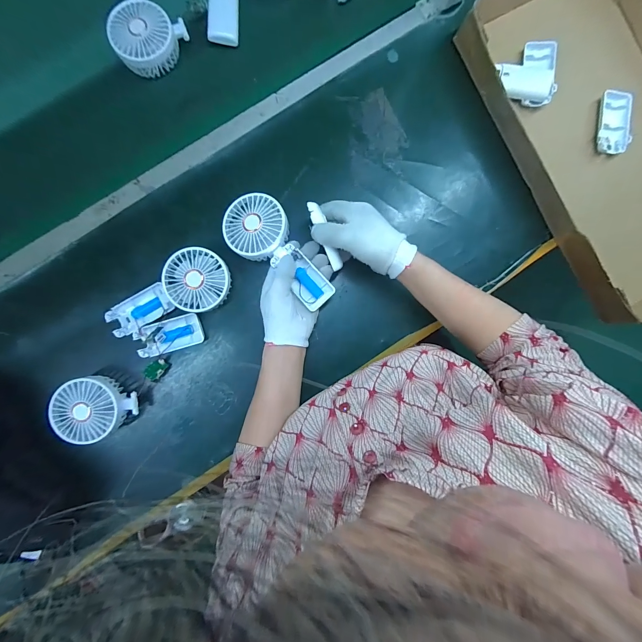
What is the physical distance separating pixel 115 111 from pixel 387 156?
1.521 ft

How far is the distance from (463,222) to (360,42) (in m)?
0.325

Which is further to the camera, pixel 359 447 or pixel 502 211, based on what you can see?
pixel 502 211

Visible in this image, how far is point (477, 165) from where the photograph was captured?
490 mm

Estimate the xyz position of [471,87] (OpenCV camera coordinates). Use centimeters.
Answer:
(23.7, -36.7, 48.0)

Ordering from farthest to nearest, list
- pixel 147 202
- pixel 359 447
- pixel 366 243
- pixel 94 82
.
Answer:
pixel 94 82 → pixel 147 202 → pixel 366 243 → pixel 359 447

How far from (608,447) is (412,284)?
0.815 ft

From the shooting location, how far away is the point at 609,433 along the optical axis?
0.208m

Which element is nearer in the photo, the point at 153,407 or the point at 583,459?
the point at 583,459

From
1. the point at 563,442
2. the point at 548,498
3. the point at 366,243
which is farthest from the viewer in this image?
the point at 366,243

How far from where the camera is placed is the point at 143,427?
45.9cm

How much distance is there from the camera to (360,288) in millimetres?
474

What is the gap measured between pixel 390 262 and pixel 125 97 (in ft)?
1.749

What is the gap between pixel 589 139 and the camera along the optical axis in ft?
1.580

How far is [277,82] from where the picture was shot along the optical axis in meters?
0.503

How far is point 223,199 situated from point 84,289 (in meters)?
0.245

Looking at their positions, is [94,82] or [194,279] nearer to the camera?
[194,279]

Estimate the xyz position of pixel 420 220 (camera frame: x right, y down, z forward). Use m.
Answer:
(0.155, -0.156, 0.475)

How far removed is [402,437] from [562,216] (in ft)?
1.365

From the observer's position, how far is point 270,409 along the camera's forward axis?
1.319 feet

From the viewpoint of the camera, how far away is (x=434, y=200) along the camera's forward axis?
0.479m

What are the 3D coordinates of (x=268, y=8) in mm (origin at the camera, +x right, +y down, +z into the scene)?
(-80, -481, 470)

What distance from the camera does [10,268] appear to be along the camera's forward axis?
0.441 m
